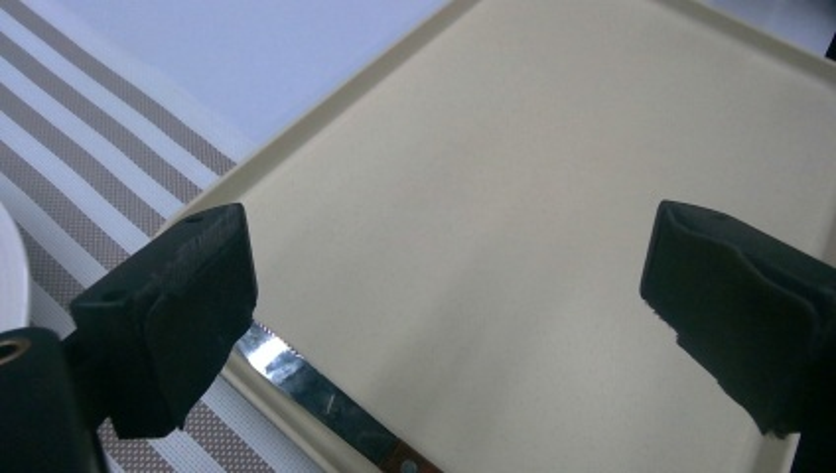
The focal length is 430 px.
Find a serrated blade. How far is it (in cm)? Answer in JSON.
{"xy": [294, 379], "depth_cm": 18.2}
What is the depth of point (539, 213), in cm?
23.3
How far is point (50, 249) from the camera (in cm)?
20.4
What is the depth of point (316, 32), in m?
0.293
